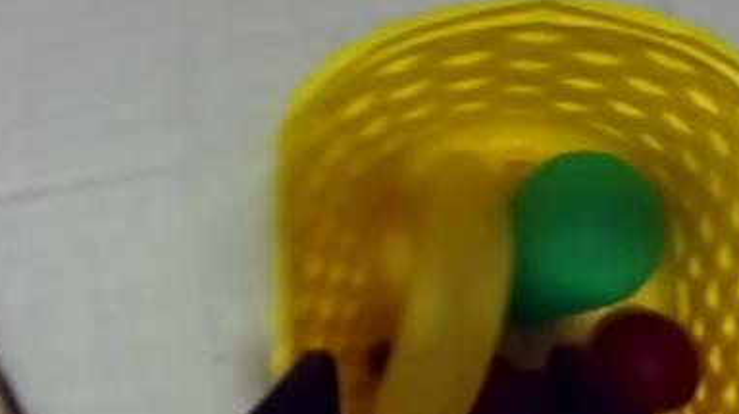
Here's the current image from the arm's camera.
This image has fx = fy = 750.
How far does pixel x=293, y=264 sit from the small red fruit @ x=647, y=361? ~140 millimetres
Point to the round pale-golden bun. no round pale-golden bun visible
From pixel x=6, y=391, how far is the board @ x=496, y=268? no board in view
quick q: pixel x=228, y=95 under 800 millimetres from the cam? True or false? true
